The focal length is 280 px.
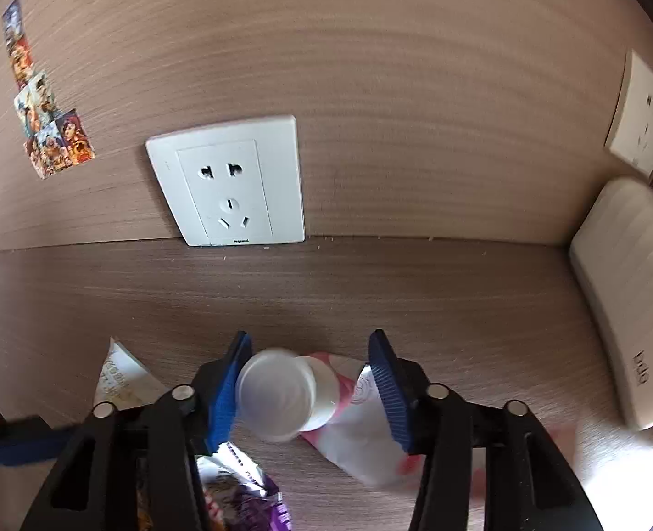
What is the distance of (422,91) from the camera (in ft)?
0.373

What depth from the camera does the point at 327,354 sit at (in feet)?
0.421

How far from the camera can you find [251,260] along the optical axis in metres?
0.178

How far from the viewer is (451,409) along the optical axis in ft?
0.231

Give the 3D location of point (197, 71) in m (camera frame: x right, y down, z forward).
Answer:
(-0.062, -0.096, 0.104)

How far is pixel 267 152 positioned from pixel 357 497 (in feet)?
0.559

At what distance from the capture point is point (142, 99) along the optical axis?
11.0 centimetres

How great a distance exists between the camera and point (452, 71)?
103mm

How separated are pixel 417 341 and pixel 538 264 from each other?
0.418ft

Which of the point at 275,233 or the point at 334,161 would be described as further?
the point at 275,233

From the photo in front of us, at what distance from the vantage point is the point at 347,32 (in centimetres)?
9.3

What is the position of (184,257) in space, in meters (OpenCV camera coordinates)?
(-0.100, -0.006, 0.181)

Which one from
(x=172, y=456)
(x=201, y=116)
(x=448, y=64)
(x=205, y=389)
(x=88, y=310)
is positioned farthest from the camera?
(x=88, y=310)

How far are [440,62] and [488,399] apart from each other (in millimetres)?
168

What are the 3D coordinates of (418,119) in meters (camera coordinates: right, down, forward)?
(0.048, -0.075, 0.126)

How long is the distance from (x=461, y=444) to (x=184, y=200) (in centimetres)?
17.9

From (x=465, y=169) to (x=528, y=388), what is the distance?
0.430 feet

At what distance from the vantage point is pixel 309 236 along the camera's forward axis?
190mm

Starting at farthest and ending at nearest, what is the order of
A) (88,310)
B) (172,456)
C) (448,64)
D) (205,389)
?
(88,310), (448,64), (205,389), (172,456)

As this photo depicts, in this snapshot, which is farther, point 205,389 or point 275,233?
point 275,233

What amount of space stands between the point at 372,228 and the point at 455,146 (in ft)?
0.252

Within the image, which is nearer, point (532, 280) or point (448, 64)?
point (448, 64)

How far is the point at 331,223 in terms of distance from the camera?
18.1 centimetres
